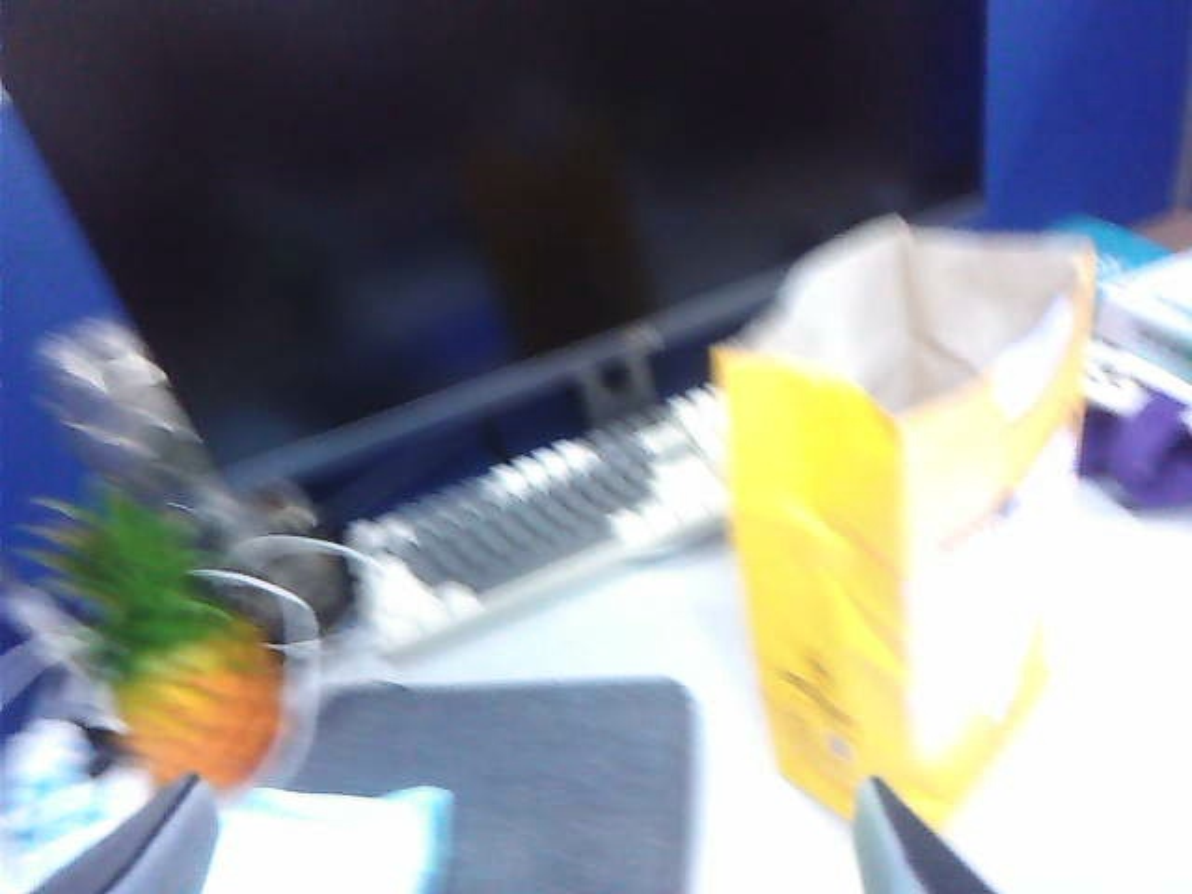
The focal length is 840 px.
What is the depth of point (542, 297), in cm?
58.8
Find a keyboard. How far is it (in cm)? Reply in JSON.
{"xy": [498, 541], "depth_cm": 67.5}
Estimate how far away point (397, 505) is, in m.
0.739
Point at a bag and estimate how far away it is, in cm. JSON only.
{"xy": [904, 390], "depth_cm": 45.2}
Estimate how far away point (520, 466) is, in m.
0.738
